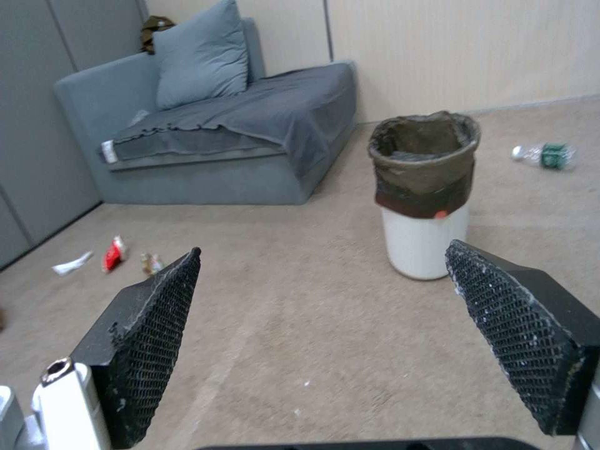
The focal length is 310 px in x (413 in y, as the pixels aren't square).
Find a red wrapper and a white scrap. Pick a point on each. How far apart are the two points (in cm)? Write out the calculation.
Red wrapper: pixel (115, 253), depth ≈ 109.5 cm
White scrap: pixel (72, 263), depth ≈ 118.5 cm
Difference across the image ≈ 23.1 cm
Depth difference = 118.5 − 109.5 = 9.0 cm
Distance = √(difference across the image² + depth difference²) = √(23.1² + 9.0²) = 24.8 cm
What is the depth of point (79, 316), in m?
0.887
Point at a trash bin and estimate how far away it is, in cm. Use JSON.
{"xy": [425, 193], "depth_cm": 64.1}
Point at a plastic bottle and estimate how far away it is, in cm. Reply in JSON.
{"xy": [543, 155], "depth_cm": 95.3}
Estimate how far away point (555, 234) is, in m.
0.747
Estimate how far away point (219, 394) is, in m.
0.611
